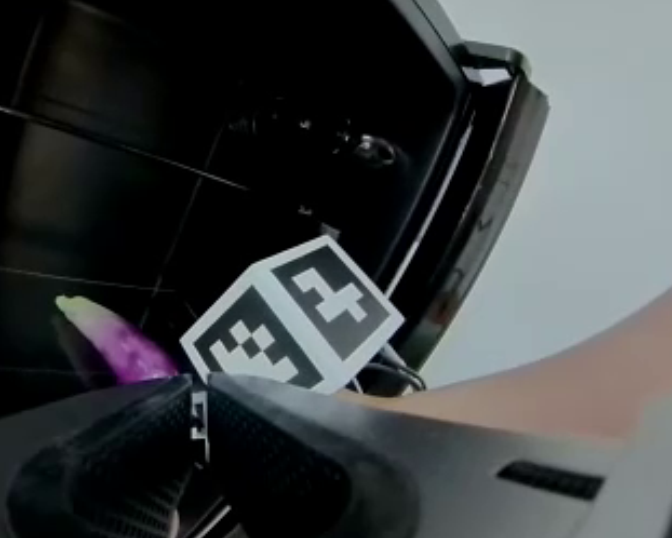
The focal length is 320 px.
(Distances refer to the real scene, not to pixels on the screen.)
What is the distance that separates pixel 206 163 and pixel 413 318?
34.3cm

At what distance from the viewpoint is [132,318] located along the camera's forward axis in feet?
1.542

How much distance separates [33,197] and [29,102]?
0.411ft

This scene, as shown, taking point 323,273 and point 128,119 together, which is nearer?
point 323,273

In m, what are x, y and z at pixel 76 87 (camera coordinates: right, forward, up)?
(-0.292, 0.262, 0.218)

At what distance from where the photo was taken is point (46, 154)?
27.0 centimetres

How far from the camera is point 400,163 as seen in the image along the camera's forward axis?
27.8 centimetres

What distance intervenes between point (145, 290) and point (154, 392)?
0.448m

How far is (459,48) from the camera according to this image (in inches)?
9.05

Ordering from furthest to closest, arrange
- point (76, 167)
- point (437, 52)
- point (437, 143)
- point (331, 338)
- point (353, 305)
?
1. point (76, 167)
2. point (437, 143)
3. point (437, 52)
4. point (353, 305)
5. point (331, 338)

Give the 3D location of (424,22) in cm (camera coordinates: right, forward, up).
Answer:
(7.0, 18.8, 15.2)

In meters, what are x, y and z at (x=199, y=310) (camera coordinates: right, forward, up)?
(-0.177, 0.415, -0.060)

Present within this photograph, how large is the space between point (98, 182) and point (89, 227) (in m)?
0.069

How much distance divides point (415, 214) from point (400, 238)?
2.3cm

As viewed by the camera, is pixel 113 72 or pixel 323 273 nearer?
pixel 323 273

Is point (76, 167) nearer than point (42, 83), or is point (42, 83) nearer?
point (42, 83)

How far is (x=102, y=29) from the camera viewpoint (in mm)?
249

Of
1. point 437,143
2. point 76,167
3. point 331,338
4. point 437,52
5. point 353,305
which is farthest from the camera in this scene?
point 76,167

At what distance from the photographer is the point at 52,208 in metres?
0.305

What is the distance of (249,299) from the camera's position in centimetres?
14.9

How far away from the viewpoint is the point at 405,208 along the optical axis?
0.914ft

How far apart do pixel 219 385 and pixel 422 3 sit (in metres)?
0.238

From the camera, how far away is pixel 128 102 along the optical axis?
320 mm
